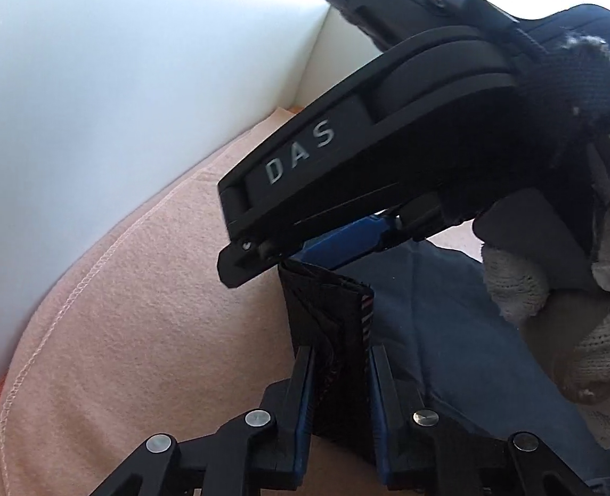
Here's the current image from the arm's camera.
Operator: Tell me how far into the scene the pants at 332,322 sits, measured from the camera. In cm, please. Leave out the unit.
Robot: 11.4
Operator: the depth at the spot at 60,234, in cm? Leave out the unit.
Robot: 14.8
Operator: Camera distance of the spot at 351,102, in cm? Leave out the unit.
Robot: 7.2
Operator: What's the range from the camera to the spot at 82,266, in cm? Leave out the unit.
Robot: 16.5
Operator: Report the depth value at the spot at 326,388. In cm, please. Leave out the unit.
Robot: 12.4
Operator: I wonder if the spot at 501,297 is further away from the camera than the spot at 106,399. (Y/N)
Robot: N
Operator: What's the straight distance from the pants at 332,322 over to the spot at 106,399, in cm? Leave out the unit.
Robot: 10.9
